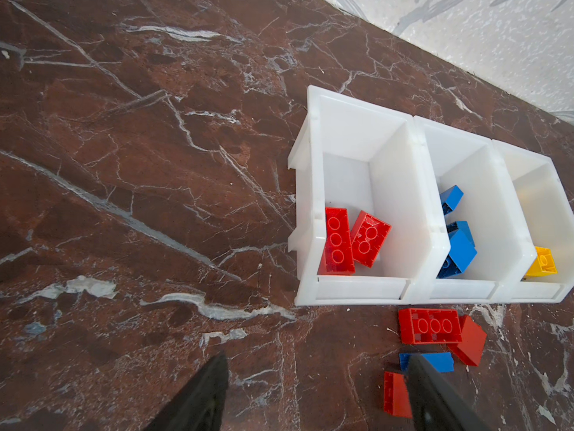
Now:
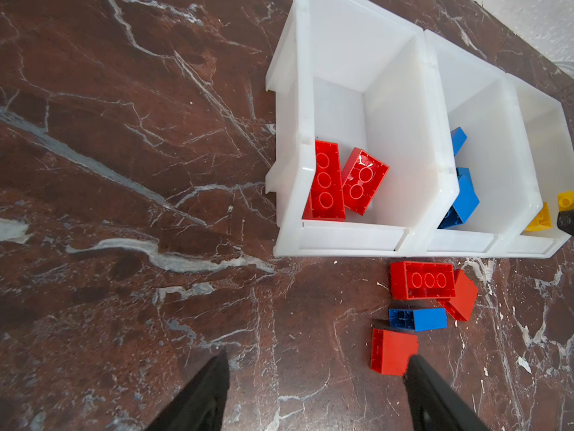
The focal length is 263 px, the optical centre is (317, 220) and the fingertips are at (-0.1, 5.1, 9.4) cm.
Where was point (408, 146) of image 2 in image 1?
[406, 208]
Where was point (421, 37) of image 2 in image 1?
[410, 122]
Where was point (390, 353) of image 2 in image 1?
[400, 395]
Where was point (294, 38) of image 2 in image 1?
[309, 138]
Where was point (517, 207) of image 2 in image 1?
[512, 256]
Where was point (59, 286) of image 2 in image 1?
[133, 332]
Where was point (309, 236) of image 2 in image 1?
[324, 288]
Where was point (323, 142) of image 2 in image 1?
[334, 208]
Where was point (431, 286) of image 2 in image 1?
[437, 332]
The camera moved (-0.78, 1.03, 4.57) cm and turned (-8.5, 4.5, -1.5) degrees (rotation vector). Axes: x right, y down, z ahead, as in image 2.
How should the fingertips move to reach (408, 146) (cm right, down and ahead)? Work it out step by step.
Same point in image 1: (406, 208)
Lens distortion: small, but non-square pixels can throw off triangulation
Depth: about 22.3 cm
Right of the camera: about 7.7 cm
Down from the camera: about -5.9 cm
Offset = (right, down, depth) - fingertips = (7.7, -5.9, 22.3) - (-0.1, 5.1, 9.4) = (7.8, -11.0, 12.9) cm
Is that point where the fingertips would close? no
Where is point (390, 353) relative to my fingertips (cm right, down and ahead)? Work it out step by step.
Same point in image 1: (400, 395)
Lens distortion: small, but non-square pixels can throw off triangulation
Depth: about 21.8 cm
Right of the camera: about 6.0 cm
Down from the camera: about 10.3 cm
Offset = (right, down, depth) - fingertips = (6.0, 10.3, 21.8) - (-0.1, 5.1, 9.4) = (6.1, 5.2, 12.4) cm
Is that point where the fingertips would close? no
